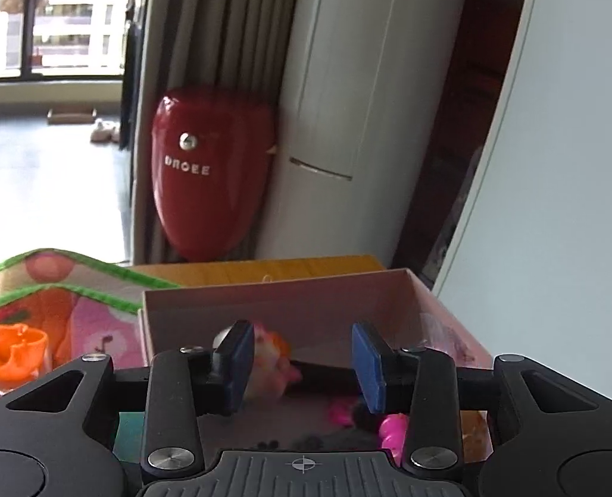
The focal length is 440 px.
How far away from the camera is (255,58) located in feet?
3.07

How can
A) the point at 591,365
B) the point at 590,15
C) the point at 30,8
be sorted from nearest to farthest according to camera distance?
the point at 590,15 → the point at 591,365 → the point at 30,8

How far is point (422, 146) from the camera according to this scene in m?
0.98

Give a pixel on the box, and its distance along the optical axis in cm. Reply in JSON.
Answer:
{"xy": [277, 299], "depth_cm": 27.3}

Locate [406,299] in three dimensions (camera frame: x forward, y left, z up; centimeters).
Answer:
(31.5, -7.2, -3.7)

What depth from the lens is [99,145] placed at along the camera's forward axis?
1.95 m

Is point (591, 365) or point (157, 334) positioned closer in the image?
point (157, 334)

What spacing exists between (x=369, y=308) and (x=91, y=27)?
8.849 ft

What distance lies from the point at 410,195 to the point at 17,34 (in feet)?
8.17

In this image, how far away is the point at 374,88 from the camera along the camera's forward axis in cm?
79.8

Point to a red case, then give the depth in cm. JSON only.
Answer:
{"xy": [212, 181], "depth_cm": 83.7}

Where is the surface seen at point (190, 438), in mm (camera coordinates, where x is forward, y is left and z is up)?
(68, 19, -32)

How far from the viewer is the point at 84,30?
2208 millimetres

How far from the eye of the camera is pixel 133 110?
1.23m

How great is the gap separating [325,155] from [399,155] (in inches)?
6.68

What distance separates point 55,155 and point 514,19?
74.34 inches

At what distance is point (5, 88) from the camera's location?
2.05m

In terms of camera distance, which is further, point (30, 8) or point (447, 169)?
point (30, 8)

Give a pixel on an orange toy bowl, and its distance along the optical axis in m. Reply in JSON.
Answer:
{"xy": [6, 353], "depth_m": 0.219}

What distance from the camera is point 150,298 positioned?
245mm
